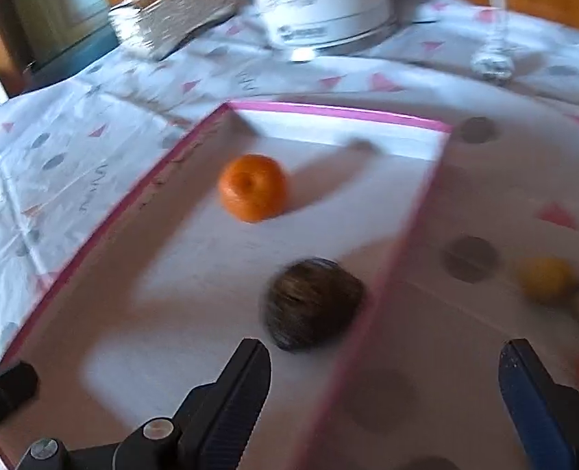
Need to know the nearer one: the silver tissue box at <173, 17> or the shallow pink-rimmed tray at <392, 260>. The shallow pink-rimmed tray.
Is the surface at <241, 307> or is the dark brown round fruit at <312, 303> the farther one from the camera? The surface at <241, 307>.
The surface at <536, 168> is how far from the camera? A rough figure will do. 24 centimetres.
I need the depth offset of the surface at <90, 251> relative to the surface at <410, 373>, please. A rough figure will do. 8 centimetres.
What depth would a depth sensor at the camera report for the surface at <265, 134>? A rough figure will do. 33 centimetres.
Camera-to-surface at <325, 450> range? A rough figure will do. 16 centimetres.
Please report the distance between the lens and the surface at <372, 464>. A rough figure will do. 15 centimetres.
